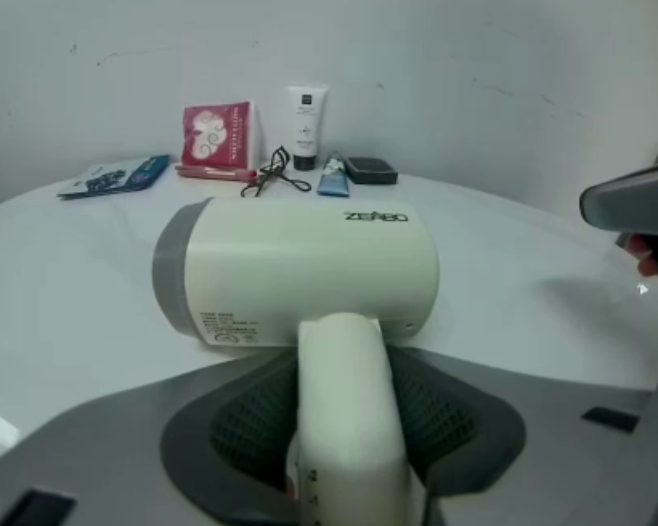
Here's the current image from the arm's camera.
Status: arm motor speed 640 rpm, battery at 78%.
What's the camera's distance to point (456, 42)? 240 millimeters
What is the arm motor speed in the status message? The arm motor speed is 640 rpm.
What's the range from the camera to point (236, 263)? 92 millimeters
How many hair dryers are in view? one
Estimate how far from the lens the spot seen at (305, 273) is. 95 millimeters
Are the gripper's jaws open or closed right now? The gripper is closed around a handle.
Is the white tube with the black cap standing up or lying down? standing upright
